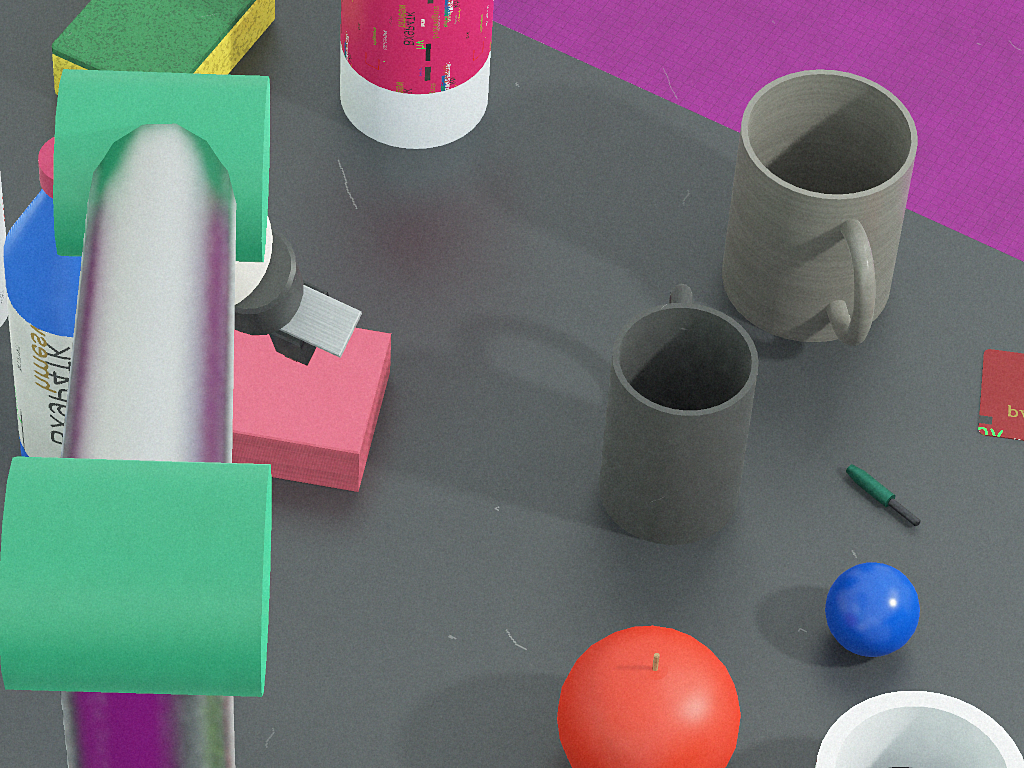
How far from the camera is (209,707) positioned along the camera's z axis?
1.091 meters

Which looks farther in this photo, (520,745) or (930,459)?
(930,459)

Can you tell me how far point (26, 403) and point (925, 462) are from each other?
42.6 cm

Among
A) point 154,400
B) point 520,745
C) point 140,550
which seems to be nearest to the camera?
point 140,550

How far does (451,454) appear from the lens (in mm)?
1784

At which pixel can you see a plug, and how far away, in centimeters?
(879, 492), 177.2 centimeters

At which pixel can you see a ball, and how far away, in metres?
[872,609], 1.690 metres

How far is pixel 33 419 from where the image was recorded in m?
1.723

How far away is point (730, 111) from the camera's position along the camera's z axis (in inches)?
120.07

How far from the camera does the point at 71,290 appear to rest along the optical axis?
164.5cm

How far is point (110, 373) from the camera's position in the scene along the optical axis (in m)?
1.127

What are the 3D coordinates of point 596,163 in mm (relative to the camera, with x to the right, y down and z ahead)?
(43, -112, 1907)

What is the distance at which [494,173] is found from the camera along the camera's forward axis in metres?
1.899

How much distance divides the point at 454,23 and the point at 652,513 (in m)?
0.275

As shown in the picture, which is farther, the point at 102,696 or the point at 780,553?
the point at 780,553

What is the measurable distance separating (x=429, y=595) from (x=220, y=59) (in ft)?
1.110

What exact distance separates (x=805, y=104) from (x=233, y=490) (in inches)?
32.60

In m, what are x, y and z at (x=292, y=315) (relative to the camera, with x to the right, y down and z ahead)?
(-0.088, -0.027, 1.505)

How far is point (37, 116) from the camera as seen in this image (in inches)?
75.19
